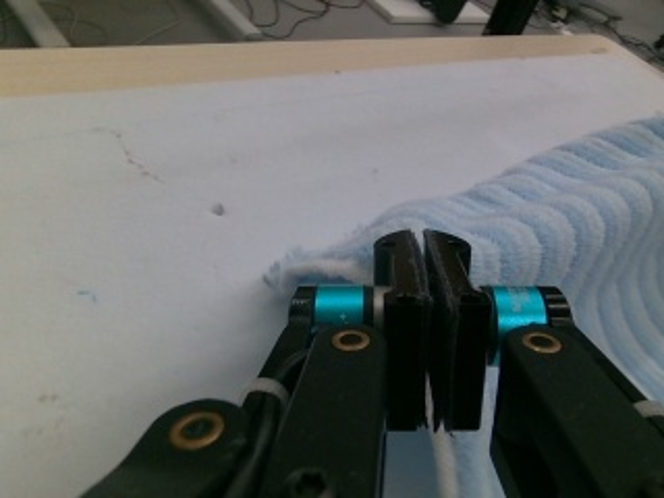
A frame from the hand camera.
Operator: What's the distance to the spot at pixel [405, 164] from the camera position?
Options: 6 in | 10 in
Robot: 10 in
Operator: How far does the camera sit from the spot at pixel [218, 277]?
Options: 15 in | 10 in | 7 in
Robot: 7 in
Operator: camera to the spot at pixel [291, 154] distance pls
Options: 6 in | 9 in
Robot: 9 in
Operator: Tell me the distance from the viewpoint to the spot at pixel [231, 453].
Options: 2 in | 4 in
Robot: 2 in
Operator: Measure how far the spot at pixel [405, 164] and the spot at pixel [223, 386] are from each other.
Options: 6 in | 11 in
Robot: 6 in
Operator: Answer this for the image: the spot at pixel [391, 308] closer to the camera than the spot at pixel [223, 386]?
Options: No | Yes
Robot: Yes
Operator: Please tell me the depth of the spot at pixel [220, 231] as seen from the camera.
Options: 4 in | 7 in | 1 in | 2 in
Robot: 7 in
